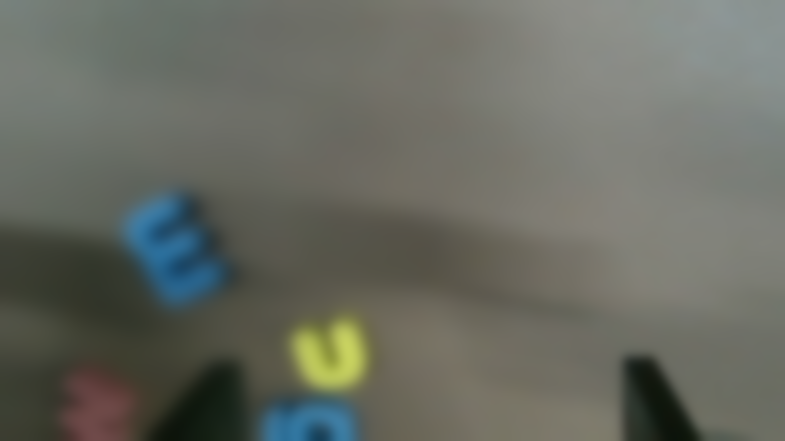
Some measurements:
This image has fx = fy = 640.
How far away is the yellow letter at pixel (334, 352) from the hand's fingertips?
About 9.0 centimeters from the yellow letter at pixel (334, 352).
